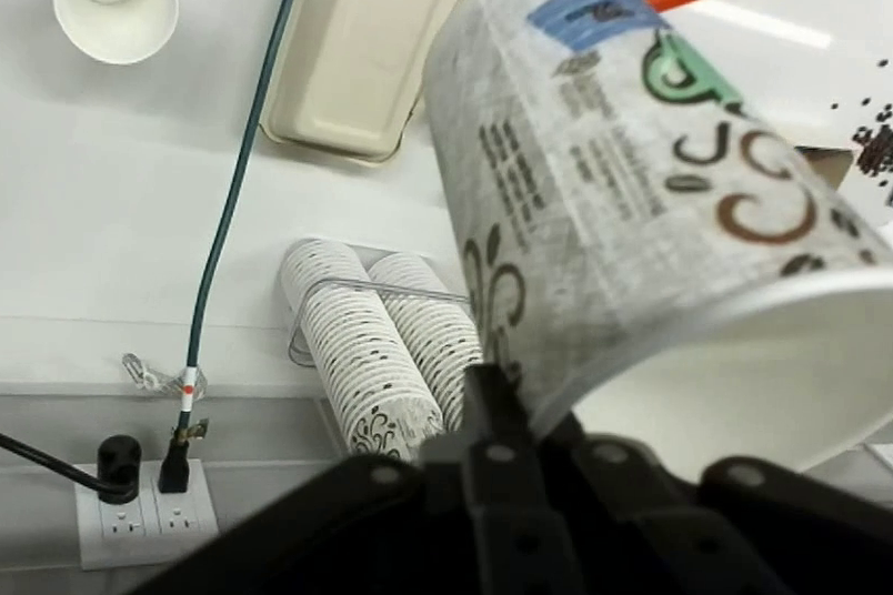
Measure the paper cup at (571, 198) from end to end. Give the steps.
Physical size ≈ 13.5 cm
Edge pixels: (427, 63), (838, 450)
Apparent size = √((838 - 427)² + (450 - 63)²) = 565 px
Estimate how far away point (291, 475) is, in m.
0.81
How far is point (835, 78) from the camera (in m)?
0.99
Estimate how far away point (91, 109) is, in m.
0.74
